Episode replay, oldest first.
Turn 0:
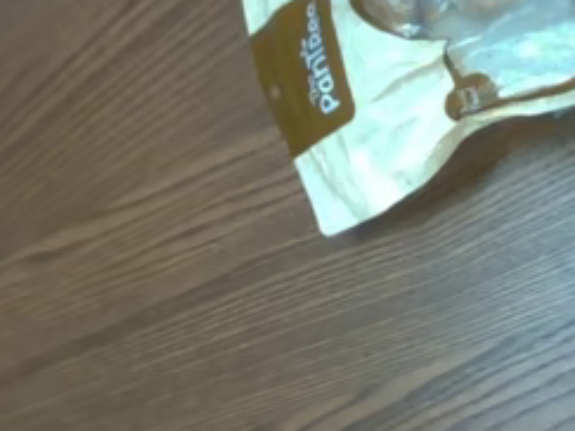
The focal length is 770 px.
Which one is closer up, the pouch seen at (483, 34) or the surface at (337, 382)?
pouch seen at (483, 34)
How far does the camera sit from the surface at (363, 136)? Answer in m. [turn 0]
0.354
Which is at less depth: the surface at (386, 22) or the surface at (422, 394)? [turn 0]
surface at (386, 22)
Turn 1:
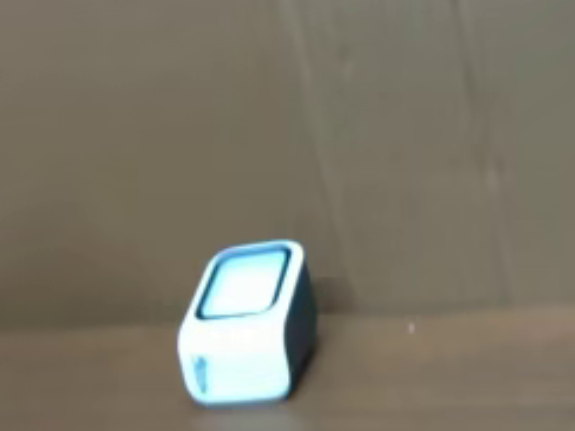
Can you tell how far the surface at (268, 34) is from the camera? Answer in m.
0.668
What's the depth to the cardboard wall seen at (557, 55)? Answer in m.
0.569
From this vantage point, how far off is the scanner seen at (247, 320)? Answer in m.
0.592
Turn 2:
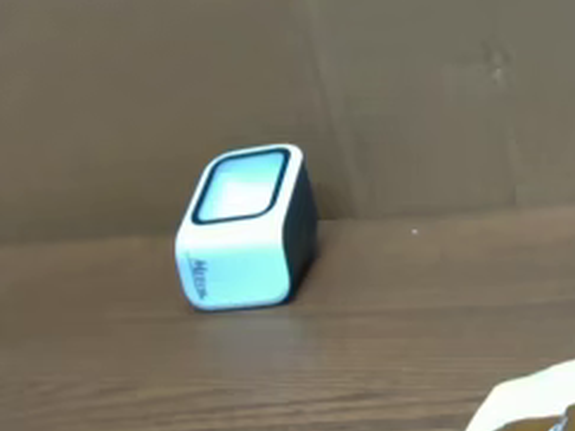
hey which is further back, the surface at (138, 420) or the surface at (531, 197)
surface at (531, 197)
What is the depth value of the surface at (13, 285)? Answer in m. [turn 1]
0.930
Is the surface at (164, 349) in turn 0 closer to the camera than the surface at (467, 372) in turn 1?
Yes
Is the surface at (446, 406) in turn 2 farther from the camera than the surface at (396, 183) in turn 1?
No
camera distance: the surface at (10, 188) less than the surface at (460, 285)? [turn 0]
No
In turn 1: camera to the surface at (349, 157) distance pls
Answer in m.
0.674
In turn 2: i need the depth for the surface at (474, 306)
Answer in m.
0.500
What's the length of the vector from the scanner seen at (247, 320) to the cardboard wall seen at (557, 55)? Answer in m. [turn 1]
0.309
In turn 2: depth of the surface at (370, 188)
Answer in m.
0.693
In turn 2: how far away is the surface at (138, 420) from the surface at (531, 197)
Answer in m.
0.359
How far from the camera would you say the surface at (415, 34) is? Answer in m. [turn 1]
0.612
